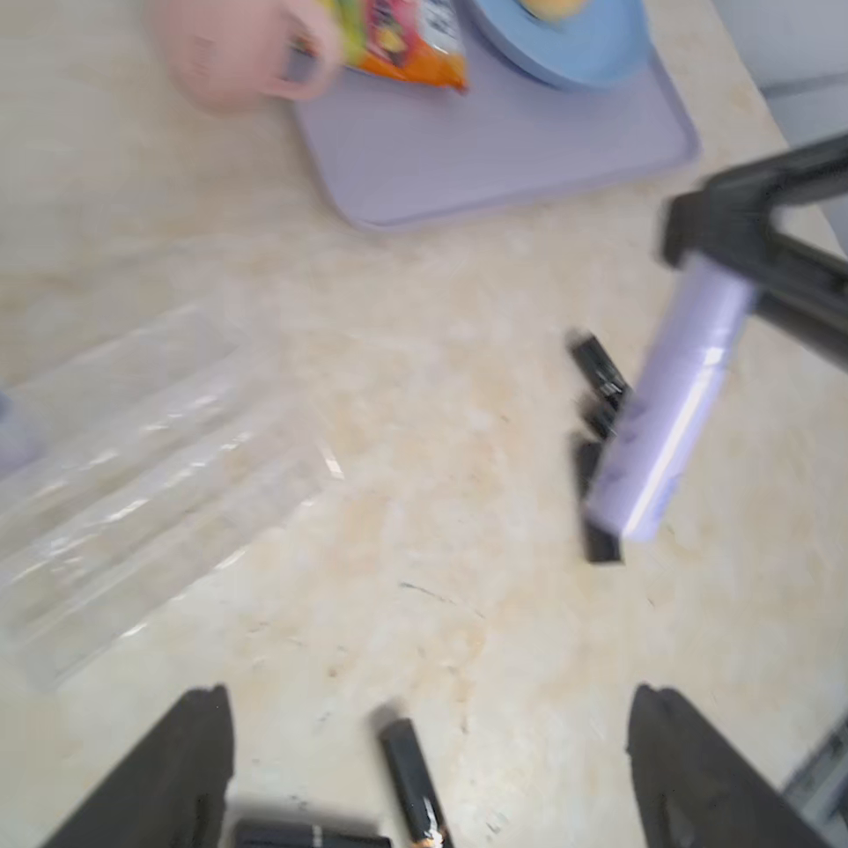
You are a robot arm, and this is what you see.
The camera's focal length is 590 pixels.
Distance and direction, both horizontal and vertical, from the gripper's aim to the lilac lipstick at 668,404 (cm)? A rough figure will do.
About 5 cm to the right and 3 cm up.
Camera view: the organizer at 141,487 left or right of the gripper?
Should be left.
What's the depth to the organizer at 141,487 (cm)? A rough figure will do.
Close to 29 cm.
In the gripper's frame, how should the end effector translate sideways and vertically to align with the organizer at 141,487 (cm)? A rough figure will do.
To line the gripper up with the organizer at 141,487 in its own frame, it should move 13 cm to the left and 9 cm down.
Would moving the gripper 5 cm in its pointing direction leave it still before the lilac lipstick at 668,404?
No.
